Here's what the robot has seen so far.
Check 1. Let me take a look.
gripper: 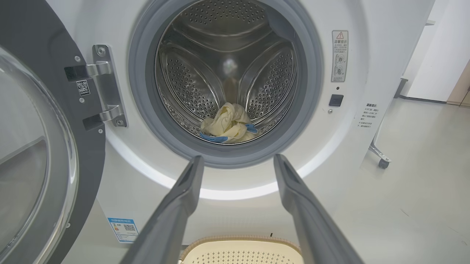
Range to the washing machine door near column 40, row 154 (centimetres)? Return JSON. {"answer_cm": 18.0}
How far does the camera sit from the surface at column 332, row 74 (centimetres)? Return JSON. {"answer_cm": 27.8}
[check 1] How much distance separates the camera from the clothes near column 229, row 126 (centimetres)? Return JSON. {"answer_cm": 50.0}
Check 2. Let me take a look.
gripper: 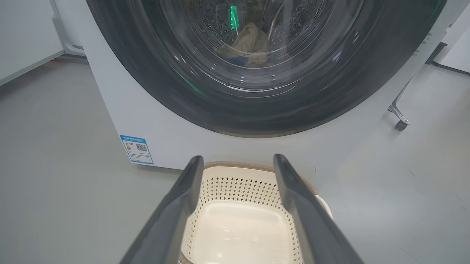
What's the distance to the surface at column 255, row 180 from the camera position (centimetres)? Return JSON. {"answer_cm": 42.3}
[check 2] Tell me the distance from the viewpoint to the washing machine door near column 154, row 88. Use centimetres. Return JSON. {"answer_cm": 27.8}
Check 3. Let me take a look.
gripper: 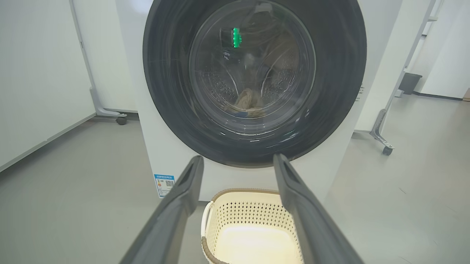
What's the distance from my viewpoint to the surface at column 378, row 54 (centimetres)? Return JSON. {"answer_cm": 35.9}
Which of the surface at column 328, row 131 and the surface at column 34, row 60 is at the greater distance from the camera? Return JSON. {"answer": "surface at column 34, row 60"}
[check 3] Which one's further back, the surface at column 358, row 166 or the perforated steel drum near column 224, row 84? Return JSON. {"answer": "surface at column 358, row 166"}
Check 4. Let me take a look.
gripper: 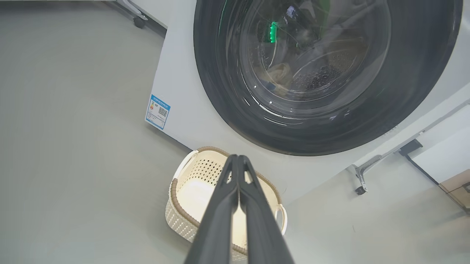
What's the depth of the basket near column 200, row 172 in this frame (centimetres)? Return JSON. {"answer_cm": 51.5}
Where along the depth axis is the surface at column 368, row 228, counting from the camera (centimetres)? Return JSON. {"answer_cm": 82.1}
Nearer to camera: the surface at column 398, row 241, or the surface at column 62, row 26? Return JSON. {"answer": "surface at column 62, row 26"}
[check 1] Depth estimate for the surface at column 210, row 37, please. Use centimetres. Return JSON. {"answer_cm": 49.5}
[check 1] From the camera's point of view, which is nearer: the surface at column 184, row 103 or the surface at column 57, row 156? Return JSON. {"answer": "surface at column 57, row 156"}
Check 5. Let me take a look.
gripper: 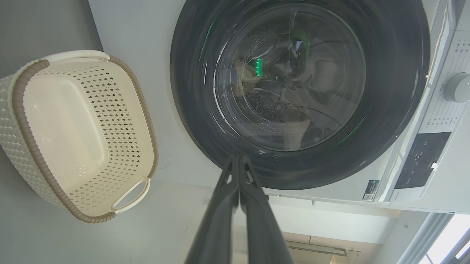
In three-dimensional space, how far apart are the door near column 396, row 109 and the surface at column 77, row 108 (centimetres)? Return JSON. {"answer_cm": 61.0}
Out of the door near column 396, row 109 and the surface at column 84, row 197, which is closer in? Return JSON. {"answer": "door near column 396, row 109"}
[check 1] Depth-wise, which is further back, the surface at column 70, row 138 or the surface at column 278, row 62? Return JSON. {"answer": "surface at column 278, row 62"}
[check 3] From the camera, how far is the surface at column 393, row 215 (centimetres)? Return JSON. {"answer_cm": 61.3}
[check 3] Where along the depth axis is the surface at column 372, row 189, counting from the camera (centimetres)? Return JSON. {"answer_cm": 71.7}
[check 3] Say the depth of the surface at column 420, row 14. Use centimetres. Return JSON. {"answer_cm": 75.3}
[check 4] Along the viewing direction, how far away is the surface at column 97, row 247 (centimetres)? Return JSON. {"answer_cm": 33.9}
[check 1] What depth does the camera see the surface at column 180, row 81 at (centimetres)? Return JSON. {"answer_cm": 53.0}
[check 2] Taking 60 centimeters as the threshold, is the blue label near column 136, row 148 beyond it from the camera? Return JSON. {"answer": false}
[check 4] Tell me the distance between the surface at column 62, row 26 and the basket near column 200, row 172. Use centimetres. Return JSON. {"answer_cm": 79.7}
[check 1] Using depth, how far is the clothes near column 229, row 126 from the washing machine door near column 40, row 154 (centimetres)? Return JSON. {"answer_cm": 37.4}
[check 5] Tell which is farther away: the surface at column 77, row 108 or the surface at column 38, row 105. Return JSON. {"answer": "surface at column 77, row 108"}
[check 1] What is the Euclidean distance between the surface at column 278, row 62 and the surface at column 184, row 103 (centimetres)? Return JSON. {"answer_cm": 30.4}
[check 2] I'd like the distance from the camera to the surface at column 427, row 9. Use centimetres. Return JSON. {"answer_cm": 19.0}
